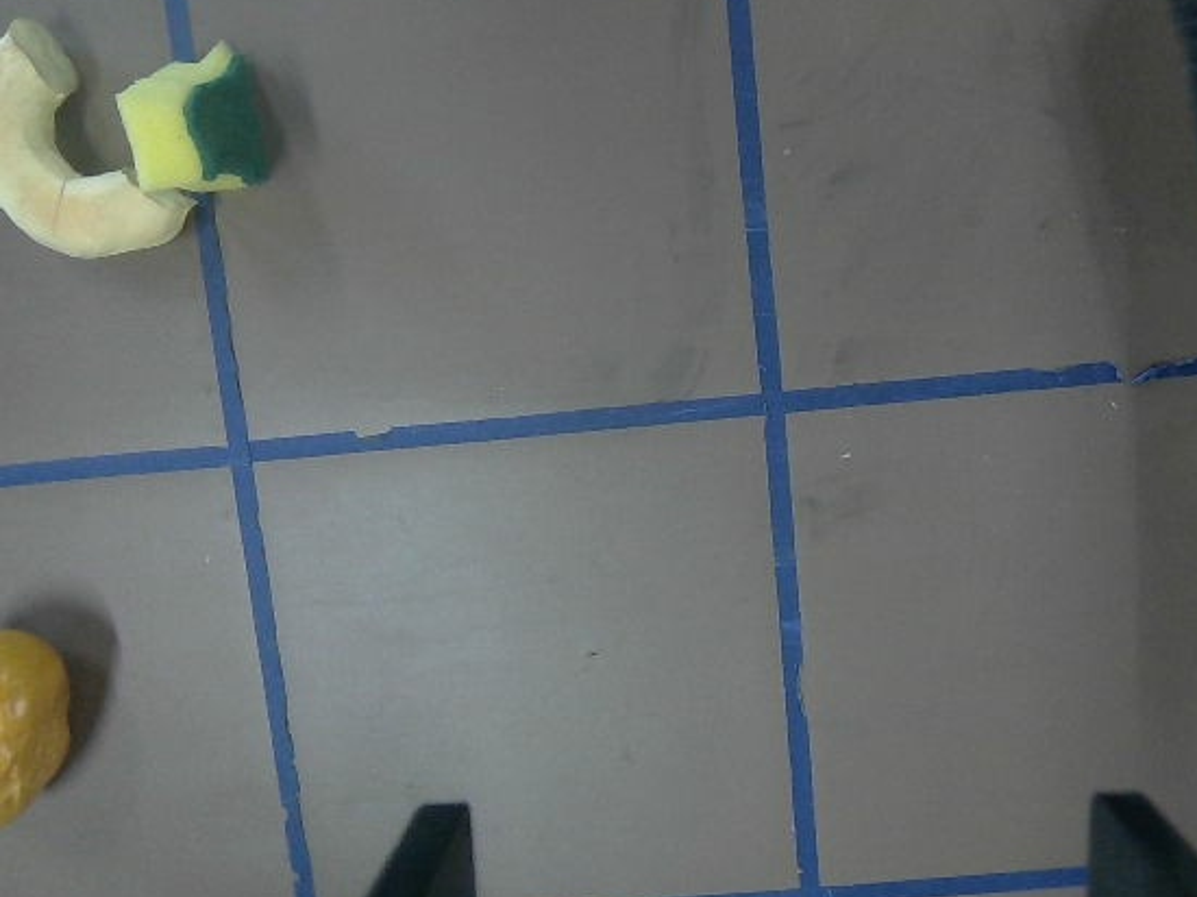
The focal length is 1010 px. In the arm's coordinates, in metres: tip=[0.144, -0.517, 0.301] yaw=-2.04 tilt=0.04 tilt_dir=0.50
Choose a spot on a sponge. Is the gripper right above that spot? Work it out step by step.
Sponge: at (190, 118)
Spot straight below the gripper: (750, 533)
Gap right in the picture ≈ -0.217 m
Gap up in the picture ≈ 0.176 m
Picture right, in the arm's axes = (cos(yaw), sin(yaw)) = (cos(-2.04), sin(-2.04)) = (-0.452, -0.892)
Picture up, in the arm's axes = (-sin(yaw), cos(yaw)) = (0.892, -0.452)
Move = gap right · picture right + gap up · picture up = -0.217 · (-0.452, -0.892) + 0.176 · (0.892, -0.452) = (0.255, 0.114) m
Target = tip + move = (0.144, -0.517) + (0.255, 0.114) = (0.399, -0.403) m
Length of the move = √(0.255² + 0.114²) = 0.279 m
Lined up (within 0.02 m)? 0.279 ≥ 0.02, so no
